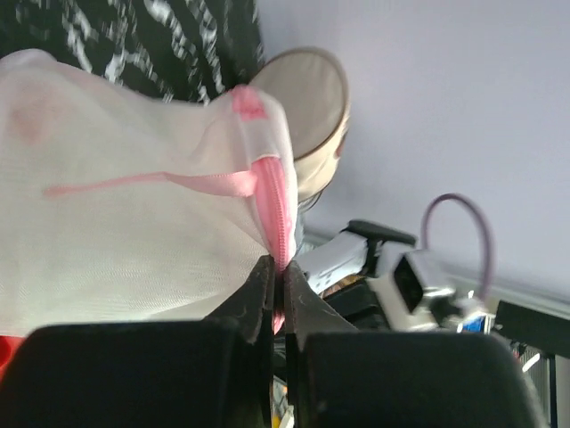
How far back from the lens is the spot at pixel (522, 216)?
23.6 in
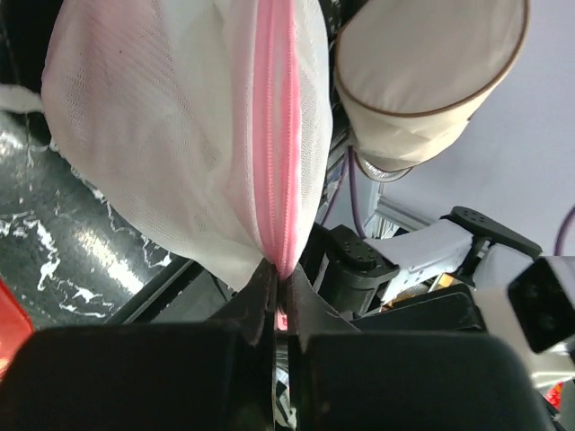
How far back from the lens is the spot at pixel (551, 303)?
7.2 in
